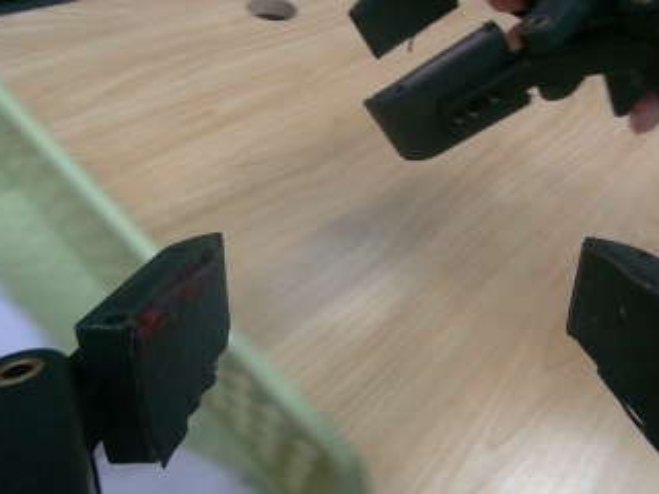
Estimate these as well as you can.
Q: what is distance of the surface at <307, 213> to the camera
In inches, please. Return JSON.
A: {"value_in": 11.3}
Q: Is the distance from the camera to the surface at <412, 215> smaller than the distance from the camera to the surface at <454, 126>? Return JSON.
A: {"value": false}
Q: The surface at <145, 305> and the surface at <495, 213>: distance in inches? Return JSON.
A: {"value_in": 11.0}
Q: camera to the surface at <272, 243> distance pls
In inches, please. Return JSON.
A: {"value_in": 10.5}
